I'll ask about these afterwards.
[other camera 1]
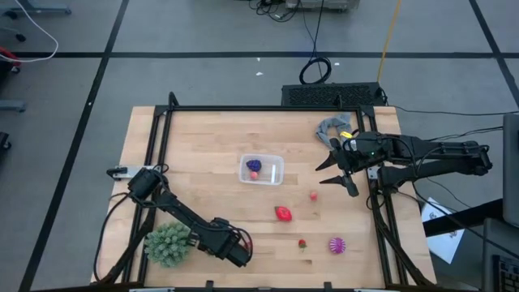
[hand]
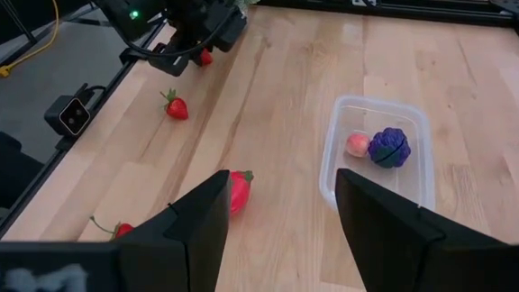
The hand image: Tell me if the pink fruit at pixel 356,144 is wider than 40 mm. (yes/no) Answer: no
